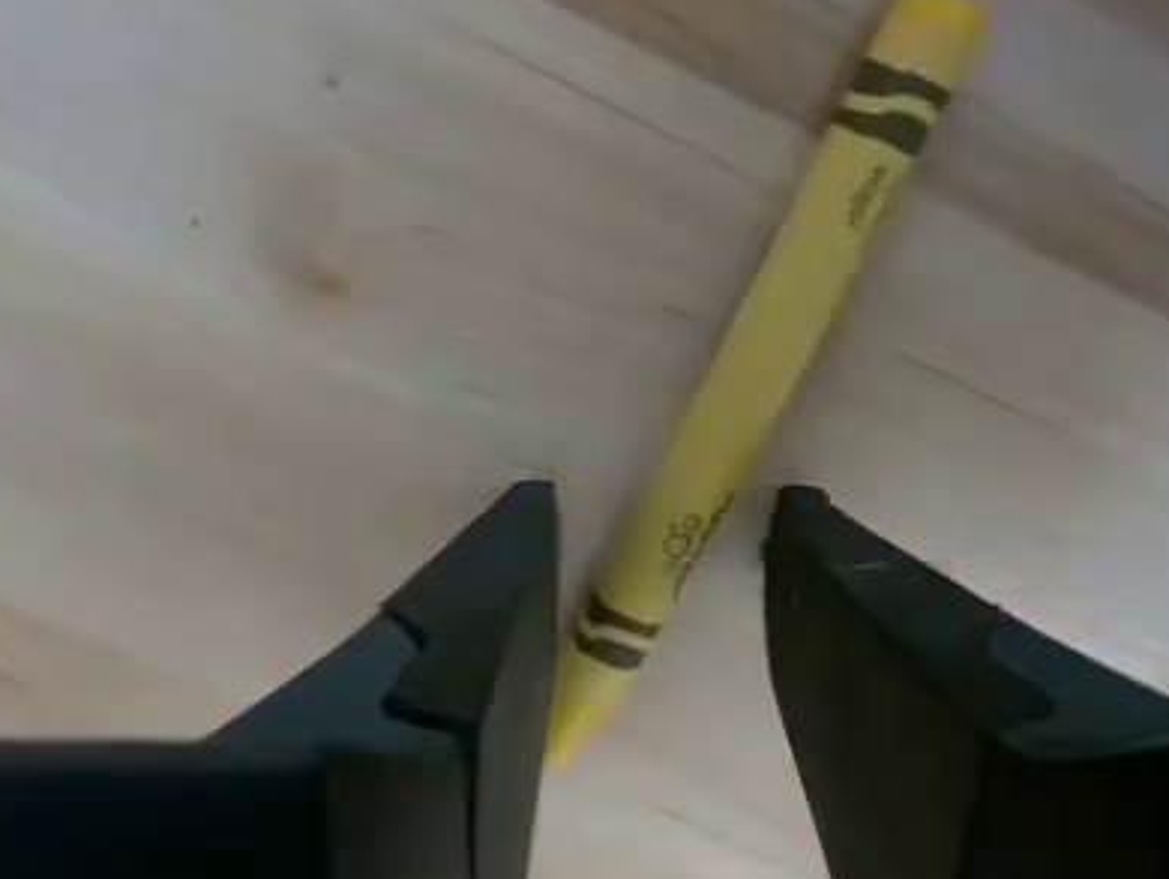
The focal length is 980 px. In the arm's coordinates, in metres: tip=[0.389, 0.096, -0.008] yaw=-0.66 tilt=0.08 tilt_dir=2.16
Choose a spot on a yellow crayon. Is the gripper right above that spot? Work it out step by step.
Yellow crayon: at (786, 322)
Going straight down, the gripper lands at: (676, 540)
Error right in the picture ~ 0.010 m
Error up in the picture ~ 0.026 m
Picture right, in the arm's axes = (cos(yaw), sin(yaw)) = (cos(-0.66), sin(-0.66)) = (0.790, -0.613)
Picture up, in the arm's axes = (-sin(yaw), cos(yaw)) = (0.613, 0.790)
Move = error right * picture right + error up * picture up = 0.010 * (0.790, -0.613) + 0.026 * (0.613, 0.790) = (0.024, 0.014) m
New position = tip + move = (0.389, 0.096) + (0.024, 0.014) = (0.413, 0.110) m
Distance to move = sqrt(0.024**2 + 0.014**2) = 0.028 m
Lined up (within 0.02 m)? 0.028 >= 0.02, so no
